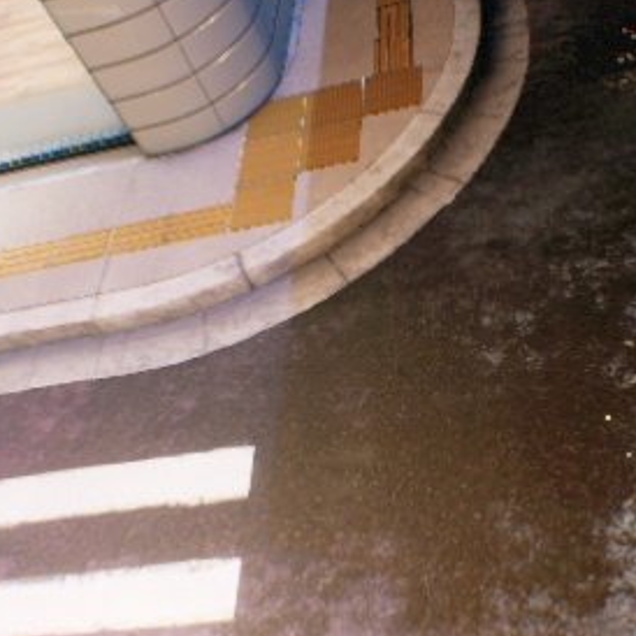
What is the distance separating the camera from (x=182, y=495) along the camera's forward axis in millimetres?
4629

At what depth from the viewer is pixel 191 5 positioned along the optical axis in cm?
574

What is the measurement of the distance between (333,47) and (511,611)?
5.08 m

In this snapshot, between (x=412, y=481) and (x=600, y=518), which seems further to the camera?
(x=412, y=481)

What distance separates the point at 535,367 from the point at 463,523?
1.05 m

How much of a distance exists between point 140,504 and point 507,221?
9.97 ft

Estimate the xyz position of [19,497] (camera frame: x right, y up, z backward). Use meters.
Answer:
(-1.91, -1.20, -5.08)

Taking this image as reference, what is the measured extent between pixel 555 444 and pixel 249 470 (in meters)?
1.85

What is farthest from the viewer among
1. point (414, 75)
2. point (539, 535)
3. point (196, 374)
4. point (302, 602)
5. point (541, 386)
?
point (414, 75)

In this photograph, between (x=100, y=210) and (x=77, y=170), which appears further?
(x=77, y=170)

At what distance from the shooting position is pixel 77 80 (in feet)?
26.0

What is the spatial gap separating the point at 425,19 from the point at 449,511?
447cm

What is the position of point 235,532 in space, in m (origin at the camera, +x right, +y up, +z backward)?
(-0.46, -1.26, -4.33)

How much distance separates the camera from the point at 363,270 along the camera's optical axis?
5.26 metres

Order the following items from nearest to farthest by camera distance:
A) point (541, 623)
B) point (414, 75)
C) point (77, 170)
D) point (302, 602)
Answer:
1. point (541, 623)
2. point (302, 602)
3. point (414, 75)
4. point (77, 170)

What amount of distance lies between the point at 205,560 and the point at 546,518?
6.41ft

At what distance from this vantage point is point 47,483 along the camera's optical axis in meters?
5.07

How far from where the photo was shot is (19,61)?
861 centimetres

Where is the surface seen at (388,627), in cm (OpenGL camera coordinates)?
(37, -159, -366)

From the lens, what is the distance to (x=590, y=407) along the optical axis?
4.00 metres

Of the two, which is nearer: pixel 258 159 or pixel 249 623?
pixel 249 623

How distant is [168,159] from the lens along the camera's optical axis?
21.4 feet

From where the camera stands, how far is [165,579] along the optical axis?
4309 mm
